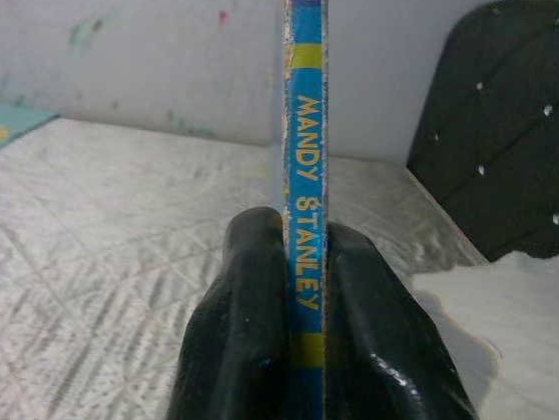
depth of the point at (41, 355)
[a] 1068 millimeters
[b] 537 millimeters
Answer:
[b]
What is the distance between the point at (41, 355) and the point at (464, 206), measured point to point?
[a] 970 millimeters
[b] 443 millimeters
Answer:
[a]
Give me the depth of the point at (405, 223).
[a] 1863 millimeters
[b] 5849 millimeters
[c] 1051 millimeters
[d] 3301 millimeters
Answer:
[c]
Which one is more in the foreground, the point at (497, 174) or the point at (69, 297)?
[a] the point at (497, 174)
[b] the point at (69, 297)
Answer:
[b]
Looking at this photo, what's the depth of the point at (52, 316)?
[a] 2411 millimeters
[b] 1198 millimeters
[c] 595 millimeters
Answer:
[c]
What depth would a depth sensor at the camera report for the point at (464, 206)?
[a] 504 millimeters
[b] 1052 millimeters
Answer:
[b]
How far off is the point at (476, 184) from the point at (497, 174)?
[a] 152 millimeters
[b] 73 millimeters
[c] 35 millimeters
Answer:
[b]
